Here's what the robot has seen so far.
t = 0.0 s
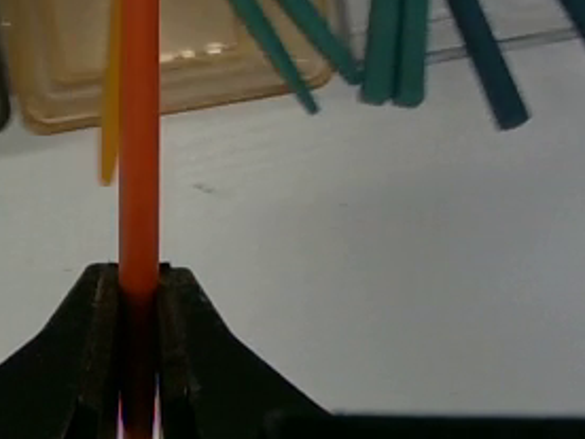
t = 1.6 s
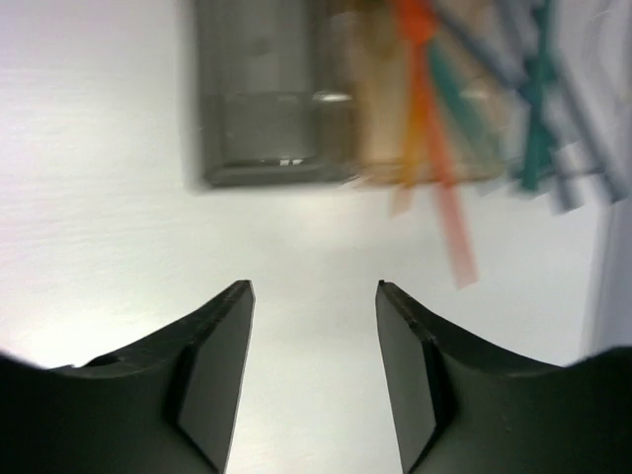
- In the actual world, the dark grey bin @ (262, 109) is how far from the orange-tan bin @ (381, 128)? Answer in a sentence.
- The real-world distance between the dark grey bin @ (262, 109) and the orange-tan bin @ (381, 128) is approximately 8.0 centimeters.
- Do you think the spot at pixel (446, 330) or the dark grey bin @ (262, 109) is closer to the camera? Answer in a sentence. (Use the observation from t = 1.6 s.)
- Of the spot at pixel (446, 330) and the dark grey bin @ (262, 109), the one in front from the camera's view is the spot at pixel (446, 330).
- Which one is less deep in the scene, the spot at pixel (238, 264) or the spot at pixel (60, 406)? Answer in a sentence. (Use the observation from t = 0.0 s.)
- Of the spot at pixel (238, 264) and the spot at pixel (60, 406), the lower depth value goes to the spot at pixel (60, 406).
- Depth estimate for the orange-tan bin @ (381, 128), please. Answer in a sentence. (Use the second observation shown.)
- The camera sees the orange-tan bin @ (381, 128) at a depth of 26.0 centimeters.
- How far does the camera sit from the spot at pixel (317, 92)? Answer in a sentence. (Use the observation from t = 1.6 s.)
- From where the picture was taken, the spot at pixel (317, 92) is about 24.7 centimeters away.
